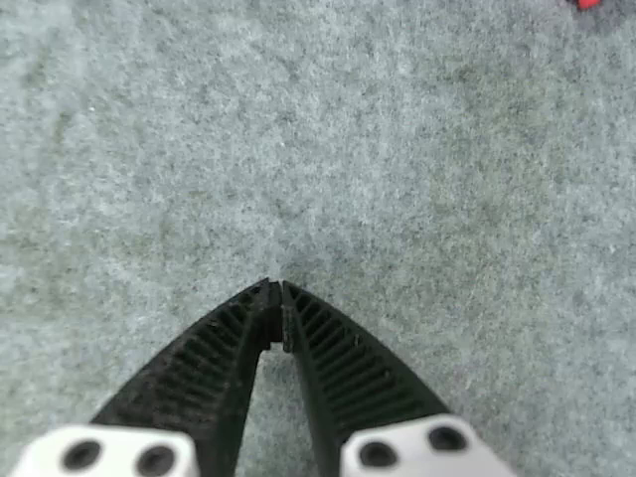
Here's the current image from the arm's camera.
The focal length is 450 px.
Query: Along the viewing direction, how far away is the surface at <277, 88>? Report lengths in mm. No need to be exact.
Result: 139
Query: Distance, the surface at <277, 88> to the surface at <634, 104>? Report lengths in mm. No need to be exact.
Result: 120
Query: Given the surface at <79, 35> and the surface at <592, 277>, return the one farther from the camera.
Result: surface at <592, 277>
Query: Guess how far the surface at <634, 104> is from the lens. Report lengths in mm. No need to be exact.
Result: 153
